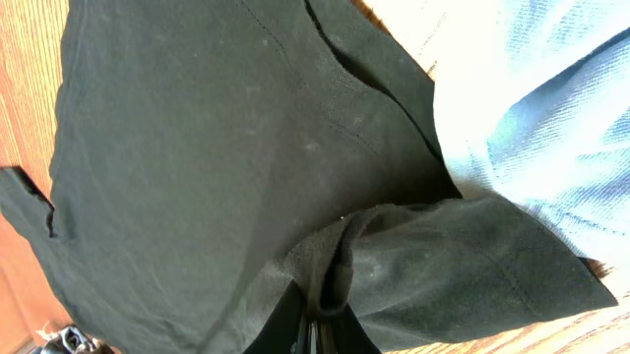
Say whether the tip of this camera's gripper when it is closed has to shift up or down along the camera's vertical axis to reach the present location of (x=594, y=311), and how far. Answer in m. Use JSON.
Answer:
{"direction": "down", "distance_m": 0.018}

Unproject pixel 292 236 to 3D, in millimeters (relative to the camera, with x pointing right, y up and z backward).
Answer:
(-11, -35, -184)

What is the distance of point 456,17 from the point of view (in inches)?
3.60

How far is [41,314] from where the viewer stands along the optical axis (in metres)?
0.60

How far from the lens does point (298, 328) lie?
6.3 centimetres

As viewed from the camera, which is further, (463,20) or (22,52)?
(22,52)

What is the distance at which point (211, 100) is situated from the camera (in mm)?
167

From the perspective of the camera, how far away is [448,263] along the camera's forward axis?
0.433 ft

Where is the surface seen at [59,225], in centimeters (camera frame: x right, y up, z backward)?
(-28.0, -5.5, -35.0)

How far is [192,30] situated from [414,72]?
0.351ft

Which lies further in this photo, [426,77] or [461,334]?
[461,334]

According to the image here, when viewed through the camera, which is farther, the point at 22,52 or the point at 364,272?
the point at 22,52

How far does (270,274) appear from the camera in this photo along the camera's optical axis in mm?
207

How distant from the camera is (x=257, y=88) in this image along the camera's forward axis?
0.15 m

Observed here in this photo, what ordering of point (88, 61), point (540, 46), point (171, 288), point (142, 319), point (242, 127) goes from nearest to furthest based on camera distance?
point (540, 46)
point (242, 127)
point (88, 61)
point (171, 288)
point (142, 319)

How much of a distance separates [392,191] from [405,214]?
1.4cm

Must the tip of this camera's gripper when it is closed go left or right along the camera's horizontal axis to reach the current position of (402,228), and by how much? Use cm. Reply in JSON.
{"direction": "right", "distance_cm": 3.8}

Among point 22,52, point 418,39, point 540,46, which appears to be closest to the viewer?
point 540,46

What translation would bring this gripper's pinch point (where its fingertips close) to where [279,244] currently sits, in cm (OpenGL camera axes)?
(-2.0, -0.7, -9.9)

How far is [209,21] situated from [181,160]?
9.0 centimetres

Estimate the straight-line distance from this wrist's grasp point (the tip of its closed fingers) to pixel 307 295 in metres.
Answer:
0.02

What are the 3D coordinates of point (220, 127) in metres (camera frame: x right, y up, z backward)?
(-0.050, 0.026, -0.173)

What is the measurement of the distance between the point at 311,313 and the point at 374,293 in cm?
8.5

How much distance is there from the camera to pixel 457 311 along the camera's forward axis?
0.14 m

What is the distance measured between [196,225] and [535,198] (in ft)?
0.65

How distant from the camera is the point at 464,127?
0.339ft

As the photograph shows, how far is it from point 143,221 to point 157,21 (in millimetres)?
163
